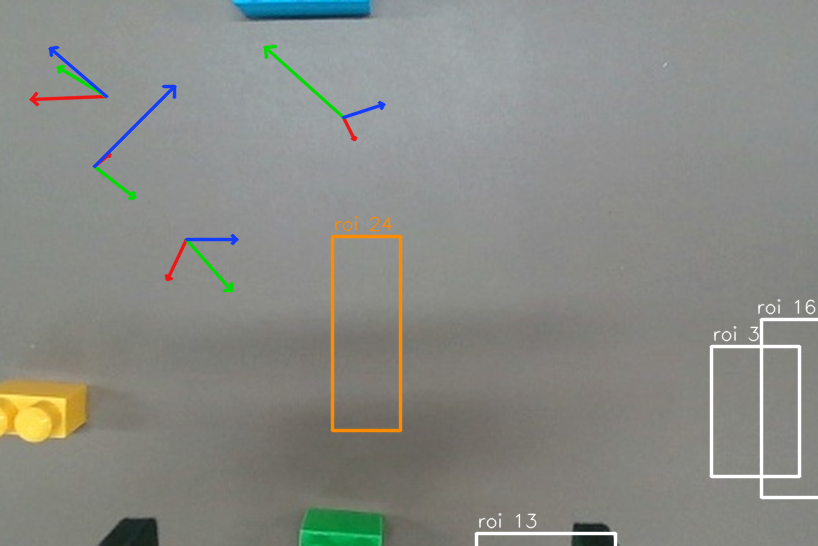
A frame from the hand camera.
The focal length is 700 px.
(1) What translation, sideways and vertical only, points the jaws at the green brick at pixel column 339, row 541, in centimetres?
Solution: It needs 4.6 centimeters to the left and 17.3 centimeters down.
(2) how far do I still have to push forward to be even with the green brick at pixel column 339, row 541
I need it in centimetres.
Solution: Around 35.1 centimeters forward.
